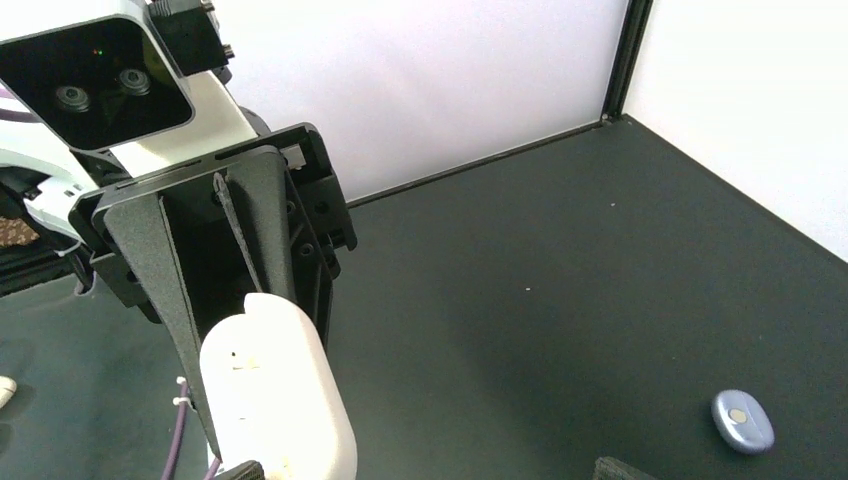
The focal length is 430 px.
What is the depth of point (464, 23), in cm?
67.3
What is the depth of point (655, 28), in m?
0.76
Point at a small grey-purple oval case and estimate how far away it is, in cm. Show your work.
Location: (743, 424)
Edges: (720, 433), (764, 411)
Apparent size = √((764 - 720)² + (433 - 411)²) = 49 px
Real size ≈ 5.0 cm
Depth = focal length × real size / apparent size = 430 × 5.0 / 49 = 43.9 cm
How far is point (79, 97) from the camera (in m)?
0.13
